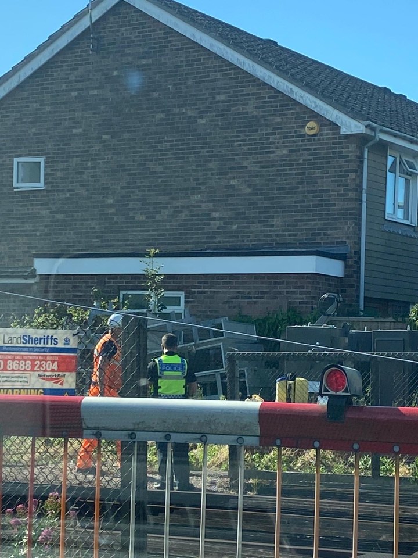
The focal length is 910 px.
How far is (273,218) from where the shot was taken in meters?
17.8

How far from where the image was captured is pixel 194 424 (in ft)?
13.8

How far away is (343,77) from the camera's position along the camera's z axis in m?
23.0

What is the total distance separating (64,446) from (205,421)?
0.75 metres

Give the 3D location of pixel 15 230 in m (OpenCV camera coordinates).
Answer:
(-4.35, -1.09, 20.45)

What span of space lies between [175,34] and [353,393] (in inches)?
636

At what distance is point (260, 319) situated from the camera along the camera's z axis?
16375 millimetres

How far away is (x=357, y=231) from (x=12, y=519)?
13.0 metres

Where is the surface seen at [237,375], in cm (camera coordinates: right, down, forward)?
(31, 107, 1016)

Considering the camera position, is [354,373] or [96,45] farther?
[96,45]

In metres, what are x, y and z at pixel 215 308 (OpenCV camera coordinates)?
(0.13, 0.55, 17.09)

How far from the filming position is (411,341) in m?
12.1

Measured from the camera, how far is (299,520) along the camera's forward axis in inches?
217

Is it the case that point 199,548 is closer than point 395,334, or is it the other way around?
point 199,548

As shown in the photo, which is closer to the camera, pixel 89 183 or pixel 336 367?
pixel 336 367

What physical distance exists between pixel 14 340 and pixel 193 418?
170 inches

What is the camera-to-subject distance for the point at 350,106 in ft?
58.5

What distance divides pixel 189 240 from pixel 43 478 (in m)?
13.5

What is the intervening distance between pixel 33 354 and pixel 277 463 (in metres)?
4.37

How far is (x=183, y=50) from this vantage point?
1898 cm

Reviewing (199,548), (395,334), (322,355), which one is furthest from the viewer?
(395,334)

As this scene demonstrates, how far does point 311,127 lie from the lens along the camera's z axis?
1738cm

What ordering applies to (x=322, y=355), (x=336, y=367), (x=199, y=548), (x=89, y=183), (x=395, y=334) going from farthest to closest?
1. (x=89, y=183)
2. (x=395, y=334)
3. (x=322, y=355)
4. (x=199, y=548)
5. (x=336, y=367)
